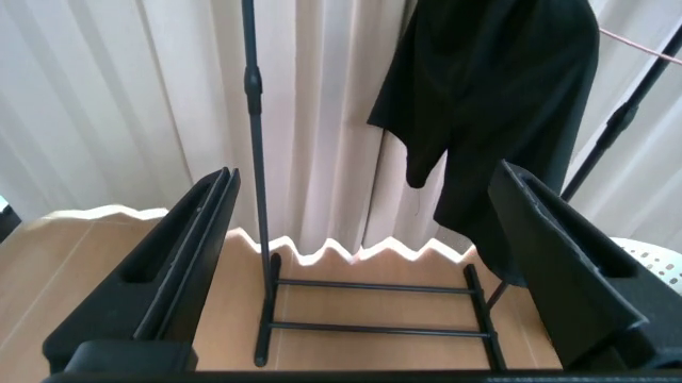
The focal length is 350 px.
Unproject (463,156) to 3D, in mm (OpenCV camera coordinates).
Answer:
(249, -73, 705)

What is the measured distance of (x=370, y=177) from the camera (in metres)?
1.20

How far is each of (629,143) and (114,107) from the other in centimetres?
164.8

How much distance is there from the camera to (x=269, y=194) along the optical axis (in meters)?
1.27

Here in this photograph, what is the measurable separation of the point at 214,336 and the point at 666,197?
1.68 metres

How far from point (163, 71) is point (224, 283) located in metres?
0.77

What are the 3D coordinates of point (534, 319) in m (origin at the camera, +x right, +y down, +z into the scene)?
(0.729, 0.477, 1.299)

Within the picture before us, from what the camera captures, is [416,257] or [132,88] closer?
[132,88]

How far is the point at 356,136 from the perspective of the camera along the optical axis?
1110mm

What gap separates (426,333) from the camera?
1210 mm

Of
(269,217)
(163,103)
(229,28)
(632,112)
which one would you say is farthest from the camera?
(269,217)

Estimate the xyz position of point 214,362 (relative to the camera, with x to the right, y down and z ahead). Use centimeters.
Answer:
(-39.8, 53.9, 109.7)

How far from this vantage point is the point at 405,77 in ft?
2.82

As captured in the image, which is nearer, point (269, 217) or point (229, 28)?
point (229, 28)

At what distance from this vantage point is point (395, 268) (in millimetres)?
1421

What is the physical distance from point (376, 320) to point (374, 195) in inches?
17.70

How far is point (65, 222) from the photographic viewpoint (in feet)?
4.90

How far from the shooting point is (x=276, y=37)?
0.91 m

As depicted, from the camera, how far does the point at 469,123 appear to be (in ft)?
2.19

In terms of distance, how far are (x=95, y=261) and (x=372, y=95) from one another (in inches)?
49.20

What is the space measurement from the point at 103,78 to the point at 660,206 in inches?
77.62

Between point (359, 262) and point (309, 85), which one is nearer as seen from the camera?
point (309, 85)

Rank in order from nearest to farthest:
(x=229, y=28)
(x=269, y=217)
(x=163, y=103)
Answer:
1. (x=229, y=28)
2. (x=163, y=103)
3. (x=269, y=217)
